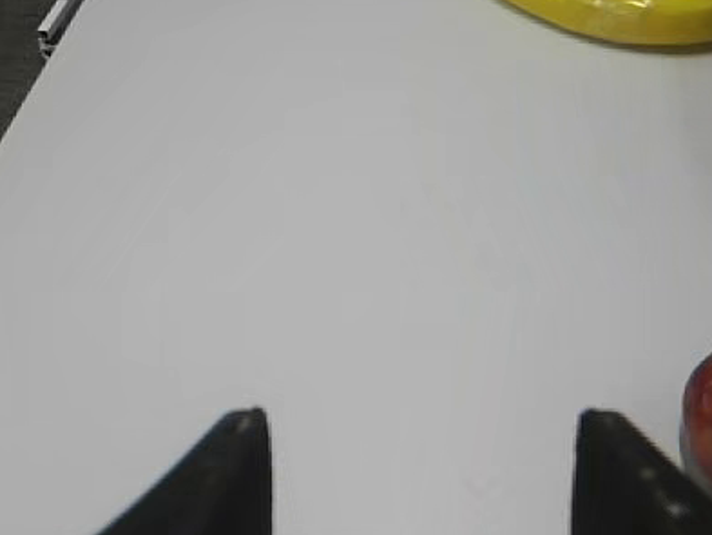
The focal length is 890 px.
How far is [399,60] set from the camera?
505 millimetres

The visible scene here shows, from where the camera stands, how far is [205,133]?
48.2cm

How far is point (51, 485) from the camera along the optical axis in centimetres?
37.1

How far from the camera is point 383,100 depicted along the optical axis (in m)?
0.484

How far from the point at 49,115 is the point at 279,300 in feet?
0.636

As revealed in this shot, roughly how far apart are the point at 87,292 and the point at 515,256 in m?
0.200

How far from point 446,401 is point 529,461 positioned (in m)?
0.041

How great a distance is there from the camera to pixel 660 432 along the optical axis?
36.0 centimetres

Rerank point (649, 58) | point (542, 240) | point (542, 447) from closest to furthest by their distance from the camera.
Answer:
point (542, 447), point (542, 240), point (649, 58)

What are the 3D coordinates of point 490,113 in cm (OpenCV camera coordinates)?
(7.2, -8.2, 47.0)

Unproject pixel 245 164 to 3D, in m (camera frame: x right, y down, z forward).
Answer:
(-0.057, -0.054, 0.464)

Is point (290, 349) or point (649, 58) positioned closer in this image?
point (290, 349)

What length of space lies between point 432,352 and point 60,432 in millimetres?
159

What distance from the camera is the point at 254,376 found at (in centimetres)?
38.7

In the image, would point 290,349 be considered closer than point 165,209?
Yes

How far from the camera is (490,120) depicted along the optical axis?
1.531 ft

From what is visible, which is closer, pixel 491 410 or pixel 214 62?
pixel 491 410

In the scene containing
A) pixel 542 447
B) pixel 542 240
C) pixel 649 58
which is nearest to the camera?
pixel 542 447

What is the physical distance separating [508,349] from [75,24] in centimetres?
34.9

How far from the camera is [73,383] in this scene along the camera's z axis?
1.302 feet

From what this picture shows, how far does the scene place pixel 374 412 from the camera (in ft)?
1.210

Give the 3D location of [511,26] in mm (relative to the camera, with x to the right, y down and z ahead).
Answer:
(91, -140, 511)

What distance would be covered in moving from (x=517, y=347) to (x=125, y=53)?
302mm
